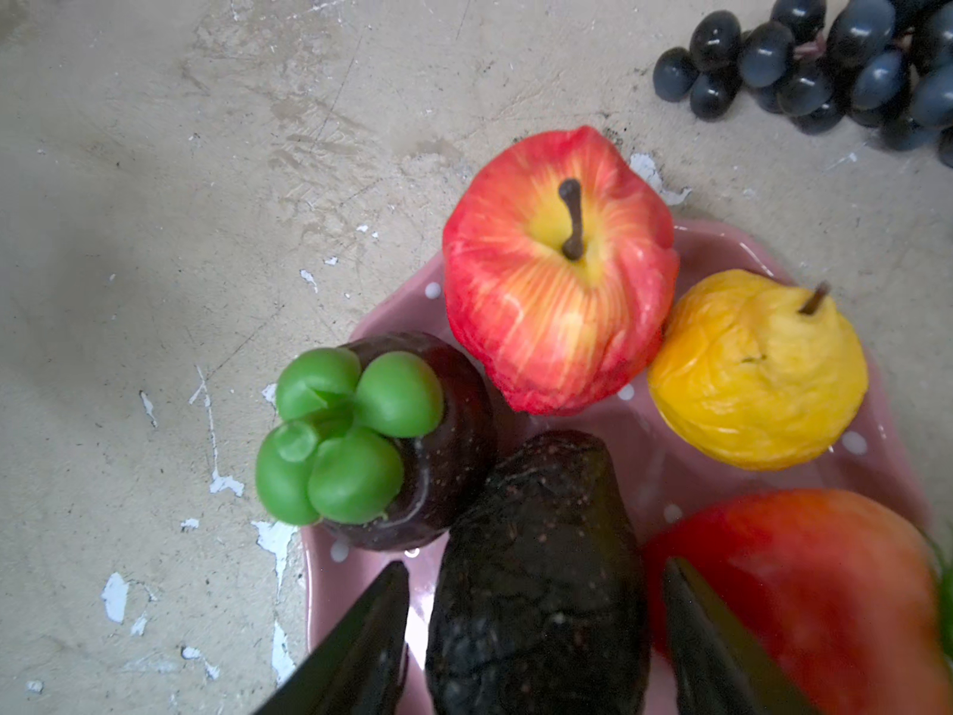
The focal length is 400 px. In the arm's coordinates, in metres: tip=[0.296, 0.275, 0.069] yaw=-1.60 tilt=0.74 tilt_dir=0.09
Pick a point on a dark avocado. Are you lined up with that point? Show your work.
Dark avocado: at (538, 619)
Spot straight below the gripper: (533, 586)
Gap right in the image ≈ 0.002 m
Gap up in the image ≈ -0.004 m
Image right, in the arm's axes = (cos(yaw), sin(yaw)) = (cos(-1.60), sin(-1.60)) = (-0.029, -1.000)
Image up, in the arm's axes = (-sin(yaw), cos(yaw)) = (1.000, -0.029)
Move = gap right × image right + gap up × image up = 0.002 × (-0.029, -1.000) + (-0.004) × (1.000, -0.029) = (-0.004, -0.002) m
New position = tip + move = (0.296, 0.275) + (-0.004, -0.002) = (0.292, 0.273) m
Distance to move = √((-0.004)² + (-0.002)²) = 0.004 m
Lined up (within 0.02 m)? 0.004 < 0.02, so yes
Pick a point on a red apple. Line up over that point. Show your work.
Red apple: at (556, 273)
Spot straight below the gripper: (533, 586)
Gap right in the image ≈ 0.006 m
Gap up in the image ≈ 0.063 m
Image right, in the arm's axes = (cos(yaw), sin(yaw)) = (cos(-1.60), sin(-1.60)) = (-0.029, -1.000)
Image up, in the arm's axes = (-sin(yaw), cos(yaw)) = (1.000, -0.029)
Move = gap right × image right + gap up × image up = 0.006 × (-0.029, -1.000) + 0.063 × (1.000, -0.029) = (0.063, -0.008) m
New position = tip + move = (0.296, 0.275) + (0.063, -0.008) = (0.359, 0.267) m
Distance to move = √(0.063² + (-0.008)²) = 0.064 m
Lined up before the move (within 0.02 m)? 0.064 ≥ 0.02, so no
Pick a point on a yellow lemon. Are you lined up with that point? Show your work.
Yellow lemon: at (758, 372)
Spot straight below the gripper: (533, 586)
Gap right in the image ≈ 0.054 m
Gap up in the image ≈ 0.046 m
Image right, in the arm's axes = (cos(yaw), sin(yaw)) = (cos(-1.60), sin(-1.60)) = (-0.029, -1.000)
Image up, in the arm's axes = (-sin(yaw), cos(yaw)) = (1.000, -0.029)
Move = gap right × image right + gap up × image up = 0.054 × (-0.029, -1.000) + 0.046 × (1.000, -0.029) = (0.044, -0.055) m
New position = tip + move = (0.296, 0.275) + (0.044, -0.055) = (0.340, 0.220) m
Distance to move = √(0.044² + (-0.055)²) = 0.070 m
Lined up (within 0.02 m)? 0.070 ≥ 0.02, so no
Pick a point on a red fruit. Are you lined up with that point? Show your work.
Red fruit: at (816, 587)
Spot straight below the gripper: (533, 586)
Gap right in the image ≈ 0.063 m
Gap up in the image ≈ 0.002 m
Image right, in the arm's axes = (cos(yaw), sin(yaw)) = (cos(-1.60), sin(-1.60)) = (-0.029, -1.000)
Image up, in the arm's axes = (-sin(yaw), cos(yaw)) = (1.000, -0.029)
Move = gap right × image right + gap up × image up = 0.063 × (-0.029, -1.000) + 0.002 × (1.000, -0.029) = (0.000, -0.063) m
New position = tip + move = (0.296, 0.275) + (0.000, -0.063) = (0.296, 0.212) m
Distance to move = √(0.000² + (-0.063)²) = 0.063 m
Lined up (within 0.02 m)? 0.063 ≥ 0.02, so no
